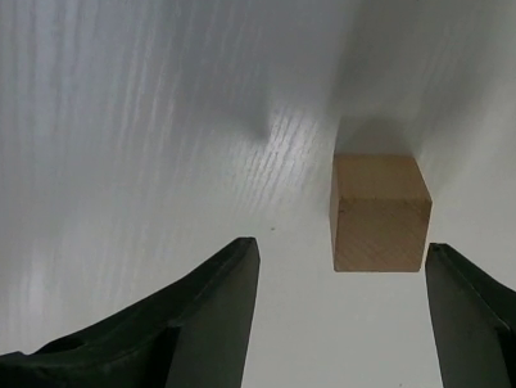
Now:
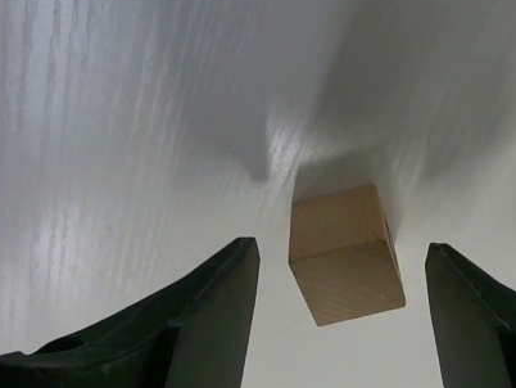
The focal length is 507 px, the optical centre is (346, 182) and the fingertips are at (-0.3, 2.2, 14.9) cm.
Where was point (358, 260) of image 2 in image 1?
[402, 216]
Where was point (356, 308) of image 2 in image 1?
[376, 263]
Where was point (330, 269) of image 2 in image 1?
[371, 218]
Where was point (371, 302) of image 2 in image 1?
[393, 260]
